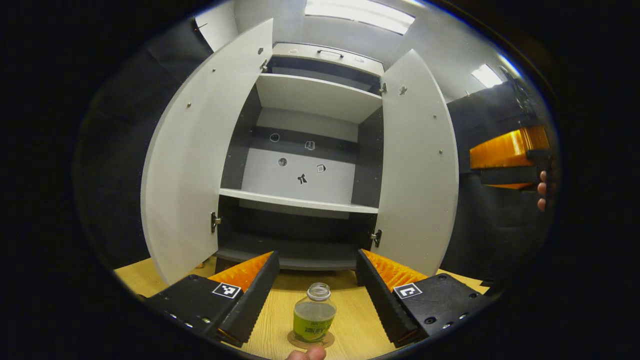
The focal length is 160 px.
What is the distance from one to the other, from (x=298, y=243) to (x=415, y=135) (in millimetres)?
571

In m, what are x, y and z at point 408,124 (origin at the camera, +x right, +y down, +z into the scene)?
(0.228, -0.177, 0.363)

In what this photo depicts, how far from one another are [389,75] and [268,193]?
72.9 cm

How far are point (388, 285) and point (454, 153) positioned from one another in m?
0.28

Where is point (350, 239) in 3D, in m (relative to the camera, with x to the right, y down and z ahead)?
(0.111, 0.266, 0.627)

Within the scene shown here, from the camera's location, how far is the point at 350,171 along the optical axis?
0.72 metres

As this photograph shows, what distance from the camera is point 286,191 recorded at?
66.2cm

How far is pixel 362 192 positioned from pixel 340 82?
1.846ft

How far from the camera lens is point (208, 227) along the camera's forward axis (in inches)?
11.44

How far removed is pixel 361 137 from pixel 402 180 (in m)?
0.38

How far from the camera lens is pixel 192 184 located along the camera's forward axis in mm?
216

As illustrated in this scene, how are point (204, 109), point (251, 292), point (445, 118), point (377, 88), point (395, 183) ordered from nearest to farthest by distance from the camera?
point (251, 292)
point (204, 109)
point (445, 118)
point (395, 183)
point (377, 88)

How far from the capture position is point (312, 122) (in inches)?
26.70

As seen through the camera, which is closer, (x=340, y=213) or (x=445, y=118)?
(x=445, y=118)

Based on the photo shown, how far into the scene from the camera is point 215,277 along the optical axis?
7.4 cm

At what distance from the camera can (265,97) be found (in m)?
0.54

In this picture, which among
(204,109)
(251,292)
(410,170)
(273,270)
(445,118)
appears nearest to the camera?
(251,292)

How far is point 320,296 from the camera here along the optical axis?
6.53 inches

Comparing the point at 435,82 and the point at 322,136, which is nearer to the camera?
the point at 435,82

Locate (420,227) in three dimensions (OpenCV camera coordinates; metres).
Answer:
(0.205, 0.107, 0.286)

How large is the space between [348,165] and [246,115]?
0.48m

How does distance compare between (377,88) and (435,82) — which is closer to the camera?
(435,82)

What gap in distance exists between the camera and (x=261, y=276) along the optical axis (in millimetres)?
92
